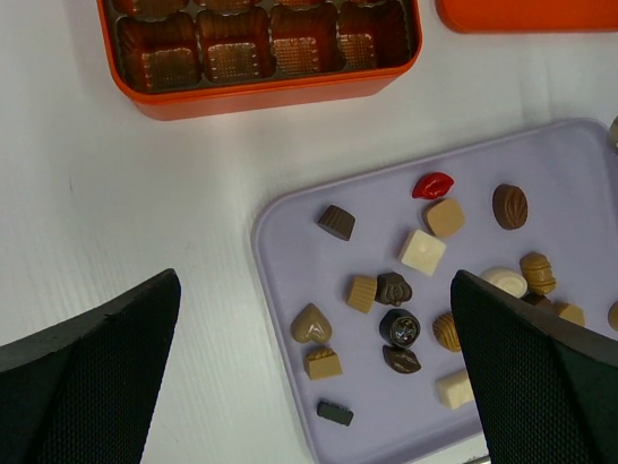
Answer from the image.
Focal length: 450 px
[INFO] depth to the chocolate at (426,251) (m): 0.32
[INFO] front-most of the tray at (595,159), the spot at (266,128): spot at (266,128)
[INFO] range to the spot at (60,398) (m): 0.08
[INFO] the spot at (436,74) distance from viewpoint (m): 0.33
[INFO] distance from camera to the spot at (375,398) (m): 0.34
